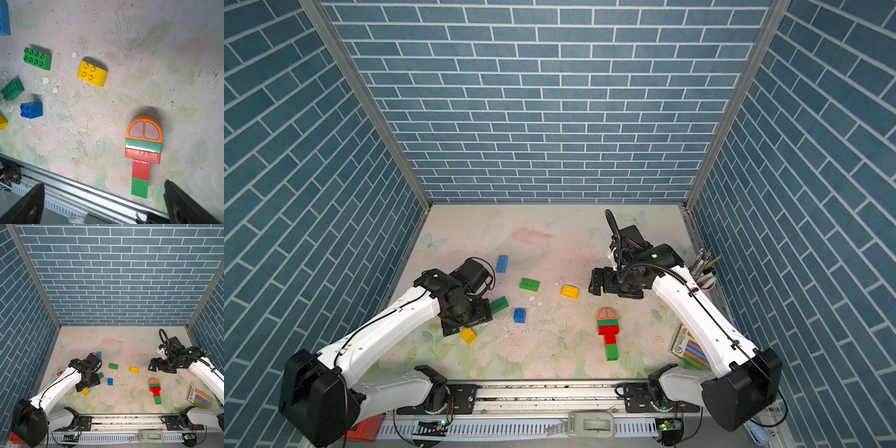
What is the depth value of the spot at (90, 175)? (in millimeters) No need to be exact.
About 321 mm
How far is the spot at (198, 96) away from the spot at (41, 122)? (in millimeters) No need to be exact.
About 367 mm
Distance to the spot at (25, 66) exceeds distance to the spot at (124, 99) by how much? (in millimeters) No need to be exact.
About 57 mm
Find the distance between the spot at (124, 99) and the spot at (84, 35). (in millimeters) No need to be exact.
About 149 mm
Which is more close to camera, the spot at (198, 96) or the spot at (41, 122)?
The spot at (198, 96)
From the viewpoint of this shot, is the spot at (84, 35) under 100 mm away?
No
